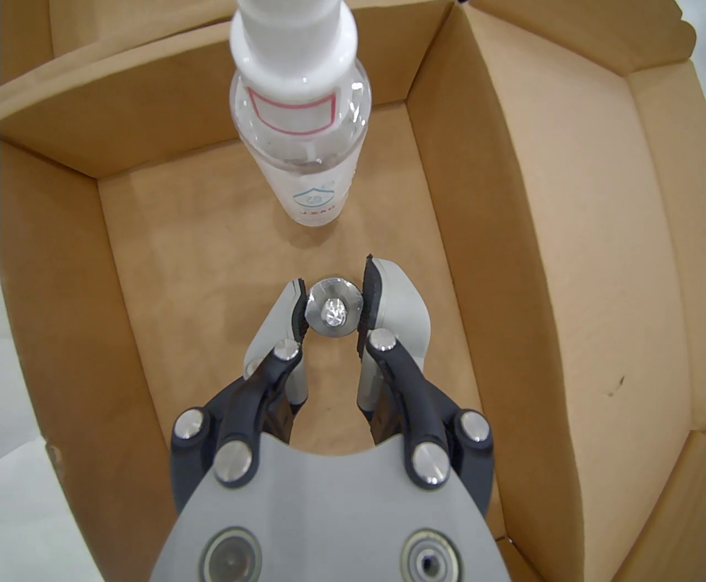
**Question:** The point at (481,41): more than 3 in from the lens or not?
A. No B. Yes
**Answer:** B.

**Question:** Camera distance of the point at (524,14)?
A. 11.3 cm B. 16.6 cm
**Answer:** A.

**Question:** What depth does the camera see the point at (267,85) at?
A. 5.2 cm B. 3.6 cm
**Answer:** A.

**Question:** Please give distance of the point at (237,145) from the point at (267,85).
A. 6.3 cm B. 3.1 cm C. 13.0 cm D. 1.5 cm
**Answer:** C.

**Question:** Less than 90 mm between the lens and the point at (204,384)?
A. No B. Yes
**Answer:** A.

